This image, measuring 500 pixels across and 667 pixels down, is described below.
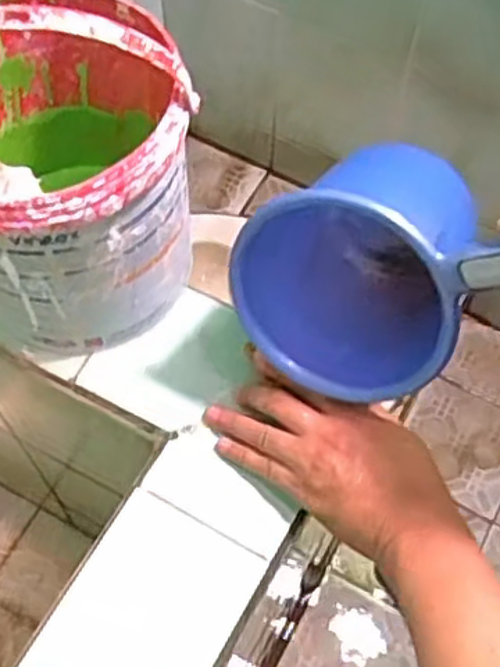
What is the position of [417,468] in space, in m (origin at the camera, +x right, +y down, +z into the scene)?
(0.108, 0.087, 0.534)

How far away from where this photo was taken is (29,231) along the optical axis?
1.585 feet

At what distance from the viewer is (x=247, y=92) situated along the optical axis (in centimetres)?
141.3

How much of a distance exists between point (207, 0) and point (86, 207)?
36.31 inches

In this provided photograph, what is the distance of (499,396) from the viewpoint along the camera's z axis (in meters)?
1.490

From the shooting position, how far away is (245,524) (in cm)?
57.5

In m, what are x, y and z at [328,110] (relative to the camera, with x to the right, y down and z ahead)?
(0.125, -0.356, 1.330)

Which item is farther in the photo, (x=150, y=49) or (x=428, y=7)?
(x=428, y=7)

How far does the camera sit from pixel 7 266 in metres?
0.530

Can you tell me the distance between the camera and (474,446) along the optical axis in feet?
4.713

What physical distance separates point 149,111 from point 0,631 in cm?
84.6

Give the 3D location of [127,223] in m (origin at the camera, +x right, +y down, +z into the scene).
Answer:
(-0.079, -0.071, 0.525)

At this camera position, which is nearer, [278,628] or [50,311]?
[50,311]

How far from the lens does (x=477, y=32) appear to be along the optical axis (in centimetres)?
106.1

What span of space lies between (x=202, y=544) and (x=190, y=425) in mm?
87

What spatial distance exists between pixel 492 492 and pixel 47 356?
3.267 feet

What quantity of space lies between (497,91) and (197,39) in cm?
51.2

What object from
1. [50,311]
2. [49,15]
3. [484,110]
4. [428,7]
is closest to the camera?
[49,15]

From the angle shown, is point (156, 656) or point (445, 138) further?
point (445, 138)

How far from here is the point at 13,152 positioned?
0.660 metres

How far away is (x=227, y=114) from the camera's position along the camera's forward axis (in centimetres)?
149.0

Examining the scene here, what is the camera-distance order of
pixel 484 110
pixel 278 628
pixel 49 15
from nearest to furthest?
pixel 49 15, pixel 484 110, pixel 278 628

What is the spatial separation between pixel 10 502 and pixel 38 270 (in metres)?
0.807
